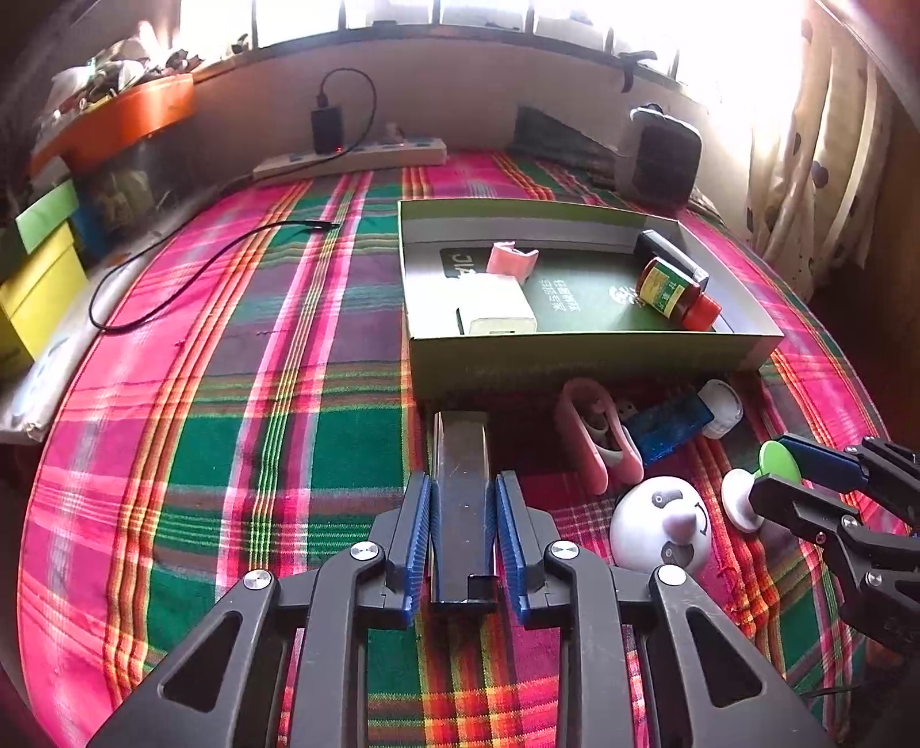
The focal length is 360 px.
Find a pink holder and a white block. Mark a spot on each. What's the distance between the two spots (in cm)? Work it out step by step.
Pink holder: at (598, 438), depth ≈ 13.3 cm
White block: at (498, 308), depth ≈ 16.2 cm
Offset in the image plane ≈ 6.8 cm
Depth offset = 16.2 − 13.3 = 2.9 cm
Straight-line distance = √(offset in the image plane² + depth offset²) = √(6.8² + 2.9²) = 7.4 cm
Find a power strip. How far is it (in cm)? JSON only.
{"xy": [351, 159], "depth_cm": 36.0}
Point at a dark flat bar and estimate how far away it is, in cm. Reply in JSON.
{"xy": [460, 455], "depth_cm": 12.3}
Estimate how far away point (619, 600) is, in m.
0.062
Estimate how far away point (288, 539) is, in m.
0.112
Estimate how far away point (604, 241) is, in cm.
25.3
